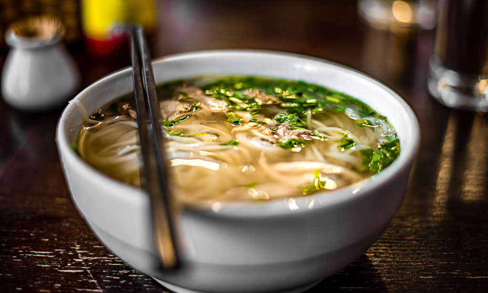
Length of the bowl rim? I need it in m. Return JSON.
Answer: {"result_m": 0.177}
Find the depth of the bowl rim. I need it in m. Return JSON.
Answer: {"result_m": 0.344}
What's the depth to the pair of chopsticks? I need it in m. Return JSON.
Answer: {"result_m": 0.374}
